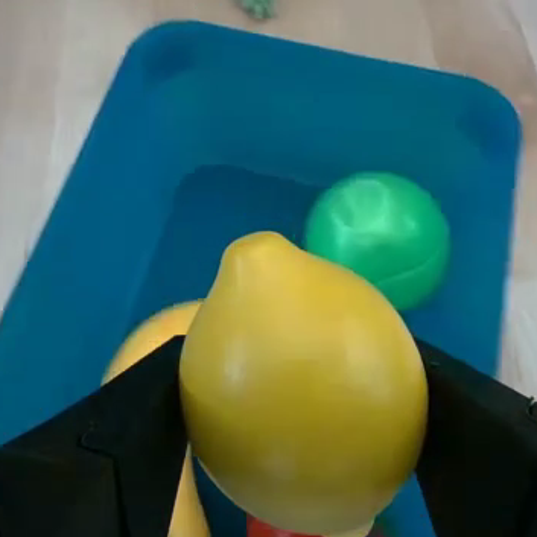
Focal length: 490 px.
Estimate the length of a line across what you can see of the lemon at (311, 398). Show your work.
True size ≈ 4.2 cm
Edge pixels: (187, 336), (419, 452)
Size in pixels = √((419 - 187)² + (452 - 336)²) = 259 px
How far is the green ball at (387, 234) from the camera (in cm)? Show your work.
True size ≈ 4.8 cm
Edge pixels: (325, 193), (444, 271)
Size in pixels = √((444 - 325)² + (271 - 193)²) = 142 px
Distance from the camera = focal length · true size / size in pixels = 490 · 4.8 / 142 = 16.6 cm
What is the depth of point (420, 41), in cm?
25.0
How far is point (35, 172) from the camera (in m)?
0.22
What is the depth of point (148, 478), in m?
0.07
